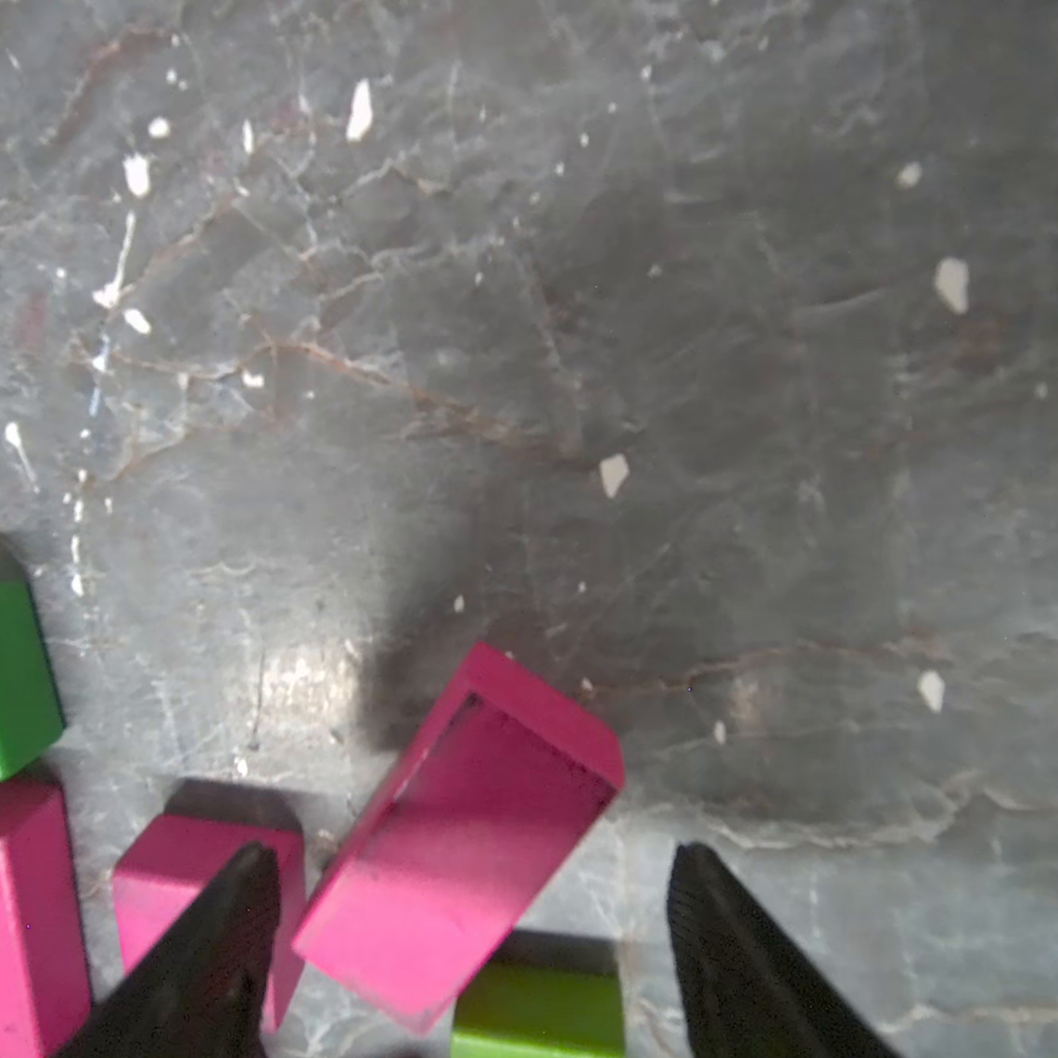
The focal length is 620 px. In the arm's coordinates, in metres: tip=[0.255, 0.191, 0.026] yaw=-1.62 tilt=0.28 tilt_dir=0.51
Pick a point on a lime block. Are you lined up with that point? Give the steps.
Lime block: at (541, 1012)
Going straight down, the gripper lands at: (486, 870)
Offset right in the image ≈ 0.009 m
Offset up in the image ≈ -0.037 m
Image right, in the arm's axes = (cos(yaw), sin(yaw)) = (cos(-1.62), sin(-1.62)) = (-0.049, -0.999)
Image up, in the arm's axes = (-sin(yaw), cos(yaw)) = (0.999, -0.049)
Move = offset right × image right + offset up × image up = 0.009 × (-0.049, -0.999) + (-0.037) × (0.999, -0.049) = (-0.037, -0.007) m
Target = tip + move = (0.255, 0.191) + (-0.037, -0.007) = (0.218, 0.184) m
Length of the move = √((-0.037)² + (-0.007)²) = 0.038 m
Lined up (within 0.02 m)? 0.038 ≥ 0.02, so no
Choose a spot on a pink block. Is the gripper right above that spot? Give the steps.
Pink block: at (462, 825)
Going straight down, the gripper lands at: (486, 870)
Offset right in the image ≈ -0.003 m
Offset up in the image ≈ 0.010 m
Image right, in the arm's axes = (cos(yaw), sin(yaw)) = (cos(-1.62), sin(-1.62)) = (-0.049, -0.999)
Image up, in the arm's axes = (-sin(yaw), cos(yaw)) = (0.999, -0.049)
Move = offset right × image right + offset up × image up = -0.003 × (-0.049, -0.999) + 0.010 × (0.999, -0.049) = (0.010, 0.003) m
Target = tip + move = (0.255, 0.191) + (0.010, 0.003) = (0.265, 0.194) m
Length of the move = √(0.010² + 0.003²) = 0.010 m
Lined up (within 0.02 m)? 0.010 < 0.02, so yes
